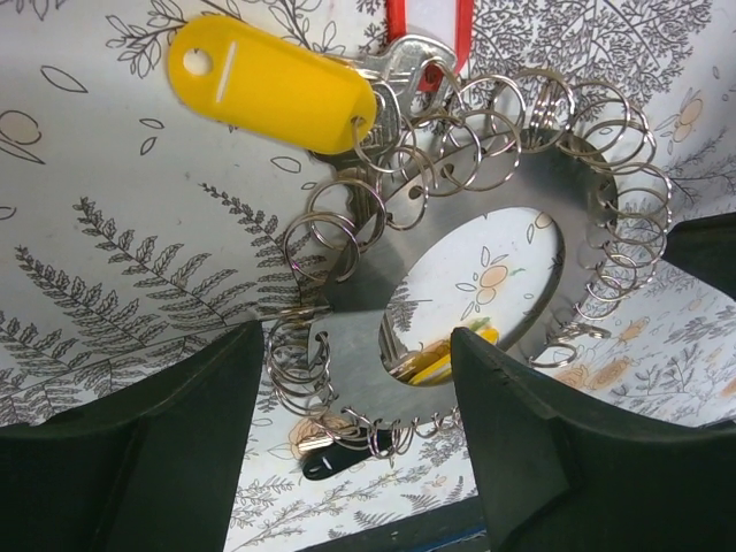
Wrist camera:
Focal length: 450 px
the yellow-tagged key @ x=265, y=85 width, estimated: 21 mm
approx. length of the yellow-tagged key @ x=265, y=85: 49 mm
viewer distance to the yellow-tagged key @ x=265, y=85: 101 mm
